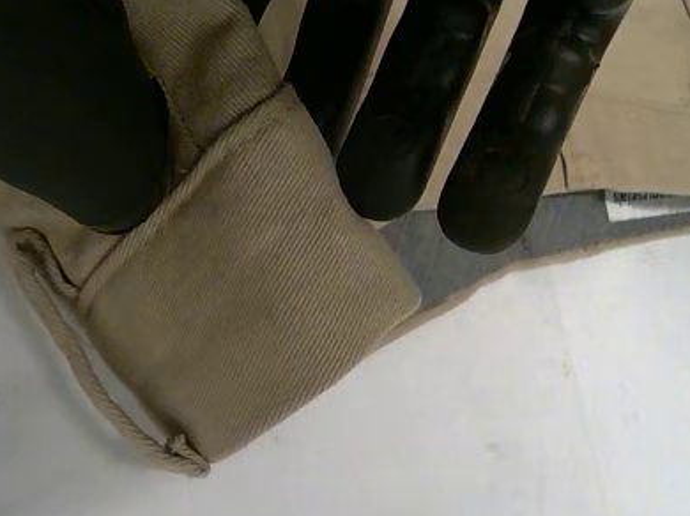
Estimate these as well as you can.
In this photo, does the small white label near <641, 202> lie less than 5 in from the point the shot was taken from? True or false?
False.
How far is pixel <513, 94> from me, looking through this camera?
Roughly 4.5 in.
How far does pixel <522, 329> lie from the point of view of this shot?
Roughly 9.4 in.
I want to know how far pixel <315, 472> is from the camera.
Roughly 6.9 in.
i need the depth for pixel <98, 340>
Roughly 5.4 in.
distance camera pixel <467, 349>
Roughly 8.6 in.
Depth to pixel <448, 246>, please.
Roughly 8.6 in.
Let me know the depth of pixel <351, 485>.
Roughly 7.2 in.
